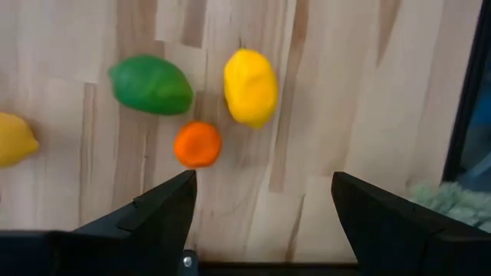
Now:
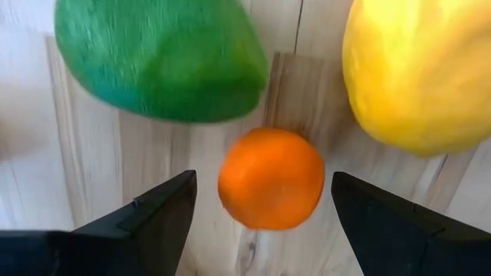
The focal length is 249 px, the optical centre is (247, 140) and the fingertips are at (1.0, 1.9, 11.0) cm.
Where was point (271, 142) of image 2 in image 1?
[196, 126]
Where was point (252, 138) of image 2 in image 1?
[189, 123]
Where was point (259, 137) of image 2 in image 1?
[192, 122]
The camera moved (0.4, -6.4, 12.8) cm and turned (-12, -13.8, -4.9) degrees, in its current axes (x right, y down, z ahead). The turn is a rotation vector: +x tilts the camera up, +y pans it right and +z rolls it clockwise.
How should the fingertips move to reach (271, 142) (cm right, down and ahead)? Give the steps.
Same point in image 1: (196, 126)
Lens distortion: small
Without the rotation = (196, 126) rotated by (12, 13.8, 4.9) degrees = (260, 71)
Shift in y = 71 - 142 = -71 px
Pixels from centre = 71 - 140 = -69 px
Depth = (focal length * move down - pixels from centre * move ahead) / shift = (249 * (-6.4) - (-69) * 12.8) / (-71) = (-1593.6 - (-883.2)) / (-71) = -710.4 / (-71) = 10.0 cm
Right of the camera = (x - centre x) * depth / focal length = (271 - 247) * 10.0 / 249 = 1.0 cm
Down from the camera = (y - centre y) * depth / focal length = (142 - 140) * 10.0 / 249 = 0.1 cm
From the fingertips = (right, down, depth) - fingertips = (1.0, 0.1, 10.0) - (1.0, 1.9, 11.0) = (0.0, -1.8, -1.0) cm
Between the fingers? no
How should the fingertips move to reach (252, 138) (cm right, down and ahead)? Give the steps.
Same point in image 1: (189, 123)
Lens distortion: small
Without the rotation = (189, 123) rotated by (12, 13.8, 4.9) degrees = (253, 68)
Shift in y = 68 - 138 = -70 px
Pixels from centre = 68 - 140 = -72 px
Depth = (focal length * move down - pixels from centre * move ahead) / shift = (249 * (-6.4) - (-72) * 12.8) / (-70) = (-1593.6 - (-921.6)) / (-70) = -672 / (-70) = 9.6 cm
Right of the camera = (x - centre x) * depth / focal length = (252 - 247) * 9.6 / 249 = 0.2 cm
Down from the camera = (y - centre y) * depth / focal length = (138 - 140) * 9.6 / 249 = -0.1 cm
From the fingertips = (right, down, depth) - fingertips = (0.2, -0.1, 9.6) - (1.0, 1.9, 11.0) = (-0.8, -2.0, -1.4) cm
Between the fingers? no
